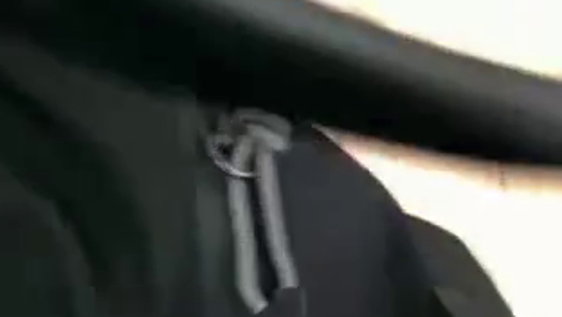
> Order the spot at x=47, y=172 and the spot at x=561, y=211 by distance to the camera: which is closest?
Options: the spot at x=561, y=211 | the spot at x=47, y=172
the spot at x=47, y=172
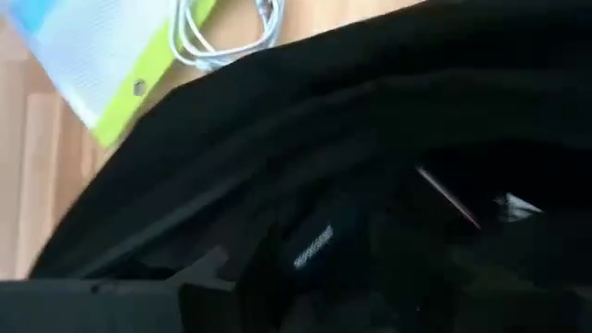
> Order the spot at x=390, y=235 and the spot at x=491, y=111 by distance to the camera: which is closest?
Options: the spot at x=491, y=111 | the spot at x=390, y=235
the spot at x=390, y=235
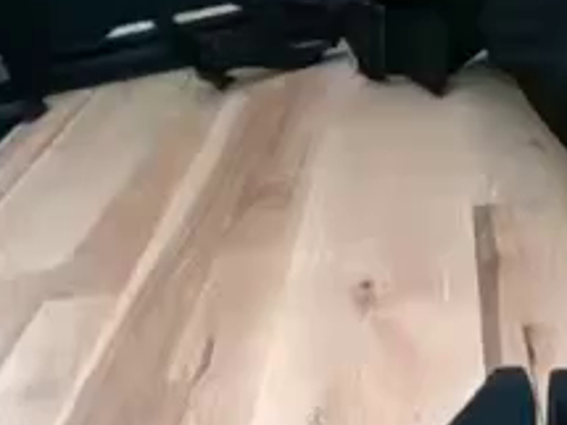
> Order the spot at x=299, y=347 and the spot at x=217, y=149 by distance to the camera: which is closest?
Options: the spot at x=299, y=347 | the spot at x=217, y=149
the spot at x=299, y=347
